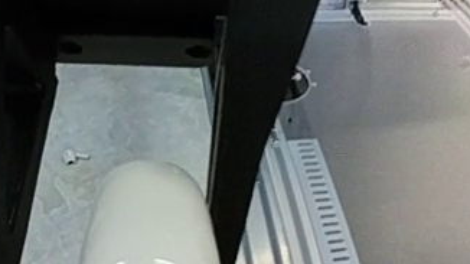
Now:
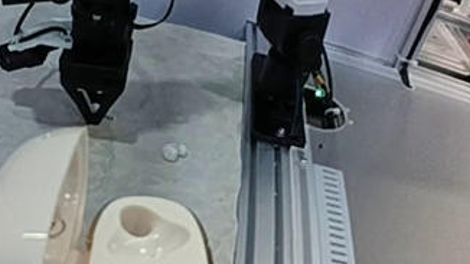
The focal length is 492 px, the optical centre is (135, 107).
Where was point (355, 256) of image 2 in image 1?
[347, 221]
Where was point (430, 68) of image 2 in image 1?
out of view
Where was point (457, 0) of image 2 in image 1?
out of view
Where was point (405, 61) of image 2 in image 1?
out of view
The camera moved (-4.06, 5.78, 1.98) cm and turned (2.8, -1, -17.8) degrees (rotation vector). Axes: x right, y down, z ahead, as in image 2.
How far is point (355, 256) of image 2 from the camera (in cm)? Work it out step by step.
Same point in image 1: (347, 221)
Lens distortion: too large to triangulate
Depth by eye ≈ 45.3 cm
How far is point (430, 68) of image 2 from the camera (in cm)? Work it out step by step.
Same point in image 1: out of view, so can't triangulate
Depth by eye ≈ 82.9 cm
